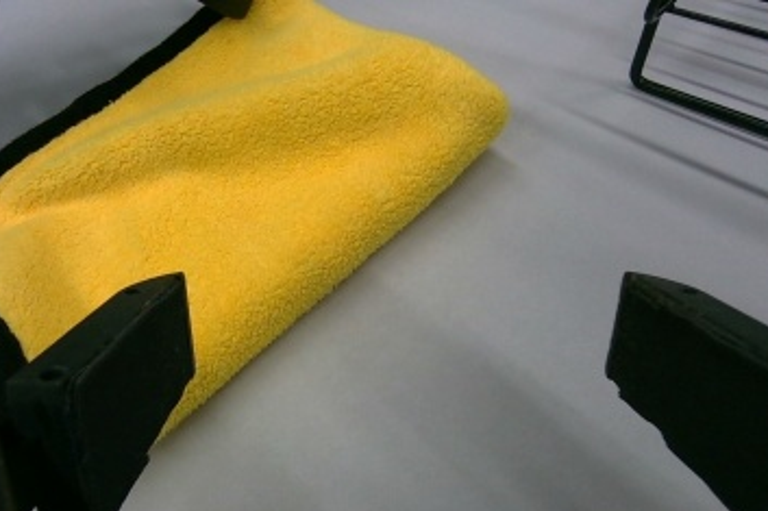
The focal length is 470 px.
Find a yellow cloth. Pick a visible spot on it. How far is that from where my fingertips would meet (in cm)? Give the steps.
Where the fingertips would meet: pixel (393, 288), depth ≈ 11.2 cm
Yellow cloth: pixel (249, 172), depth ≈ 17.9 cm
Ahead = object depth - fingertip depth = 17.9 - 11.2 = 6.7 cm
Right of the fingertips ≈ -4.9 cm
Down from the fingertips ≈ -4.0 cm
Total distance = √(ahead² + right² + down²) = √(6.7² + (-4.9)² + (-4.0)²) = 9.2 cm
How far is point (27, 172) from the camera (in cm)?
18.9
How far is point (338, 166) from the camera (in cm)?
17.2
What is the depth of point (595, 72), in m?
0.198
